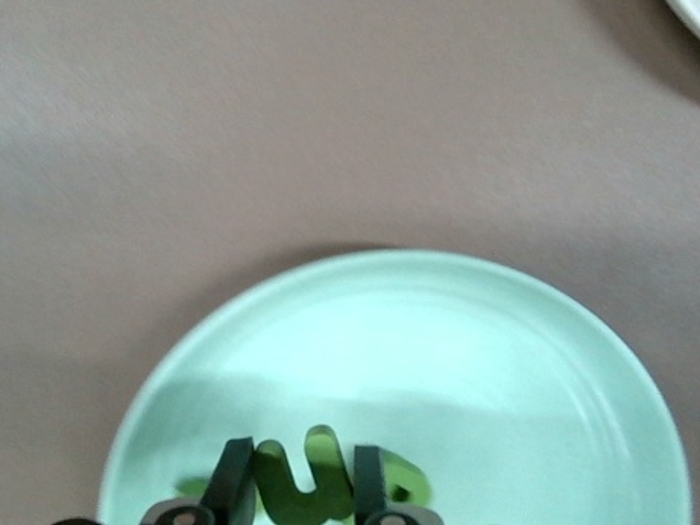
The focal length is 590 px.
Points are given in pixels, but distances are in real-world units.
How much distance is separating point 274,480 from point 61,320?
106mm

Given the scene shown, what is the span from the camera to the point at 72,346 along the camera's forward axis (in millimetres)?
207

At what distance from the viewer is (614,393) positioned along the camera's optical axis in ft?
0.66

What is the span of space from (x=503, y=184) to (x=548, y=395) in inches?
3.02

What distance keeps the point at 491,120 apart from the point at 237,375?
0.12m

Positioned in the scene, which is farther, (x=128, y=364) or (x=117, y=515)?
(x=128, y=364)

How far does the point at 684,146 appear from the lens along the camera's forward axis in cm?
21.3

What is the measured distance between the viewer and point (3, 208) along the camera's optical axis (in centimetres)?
20.0

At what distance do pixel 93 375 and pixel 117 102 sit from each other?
0.10 metres

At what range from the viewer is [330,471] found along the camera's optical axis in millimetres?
149

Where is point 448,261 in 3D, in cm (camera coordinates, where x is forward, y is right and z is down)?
(18.7, 3.1, 0.0)

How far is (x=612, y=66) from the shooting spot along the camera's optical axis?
8.18 inches

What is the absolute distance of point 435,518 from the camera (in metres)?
0.13

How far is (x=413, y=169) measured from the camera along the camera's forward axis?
20.7 cm

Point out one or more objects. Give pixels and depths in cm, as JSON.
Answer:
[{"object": "green plate", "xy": [533, 372], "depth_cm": 20.8}]

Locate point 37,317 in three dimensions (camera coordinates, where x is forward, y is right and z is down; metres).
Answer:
(0.205, -0.111, 0.020)
